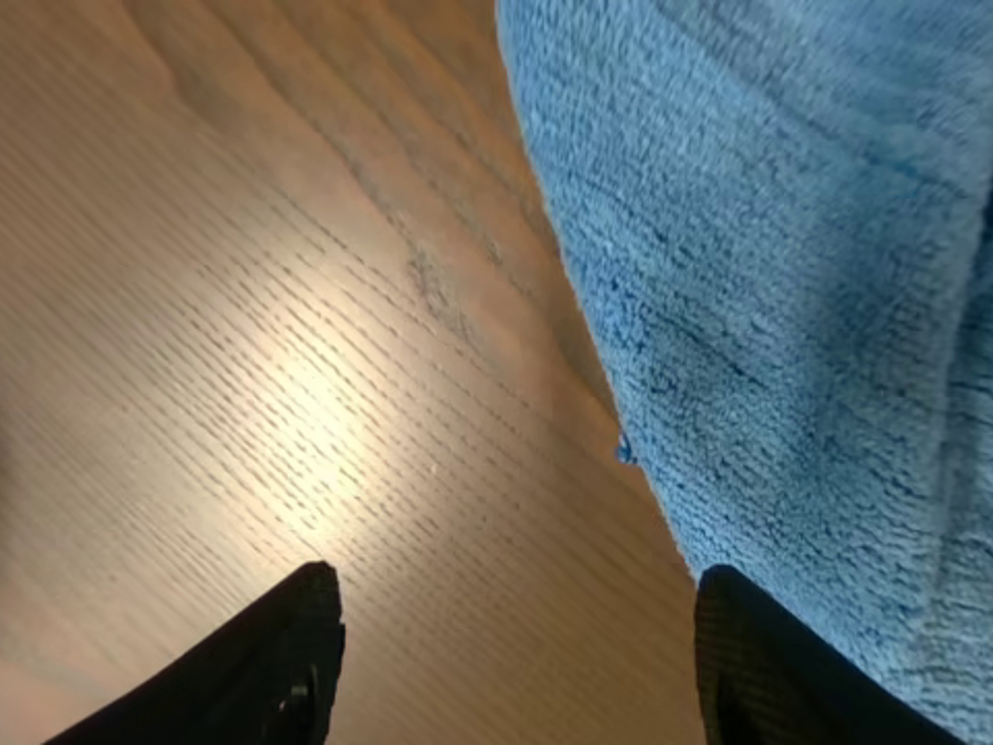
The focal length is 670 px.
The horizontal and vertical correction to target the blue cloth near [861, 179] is 3.1 in right and 1.9 in up.
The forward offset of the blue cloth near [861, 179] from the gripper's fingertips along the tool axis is 3.3 in.
